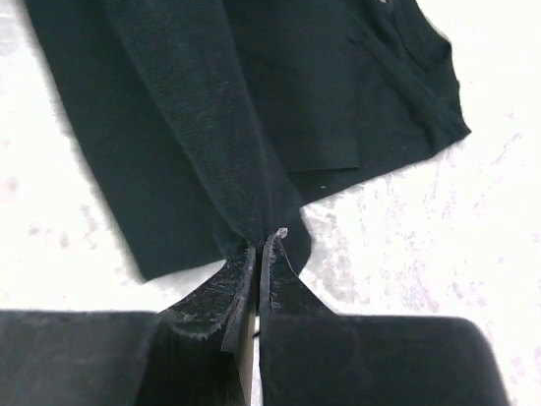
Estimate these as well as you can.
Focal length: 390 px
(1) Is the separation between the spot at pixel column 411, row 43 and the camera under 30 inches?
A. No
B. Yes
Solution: B.
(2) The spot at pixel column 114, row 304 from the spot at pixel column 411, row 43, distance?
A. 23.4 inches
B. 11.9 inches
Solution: B.
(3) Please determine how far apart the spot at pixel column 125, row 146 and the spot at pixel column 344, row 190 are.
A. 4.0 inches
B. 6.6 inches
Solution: B.
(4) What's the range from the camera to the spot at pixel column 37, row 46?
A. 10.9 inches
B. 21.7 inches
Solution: A.
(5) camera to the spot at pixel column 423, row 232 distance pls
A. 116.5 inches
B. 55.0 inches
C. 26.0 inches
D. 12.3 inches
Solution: D.
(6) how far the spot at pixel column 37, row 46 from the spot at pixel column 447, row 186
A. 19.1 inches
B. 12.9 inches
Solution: B.
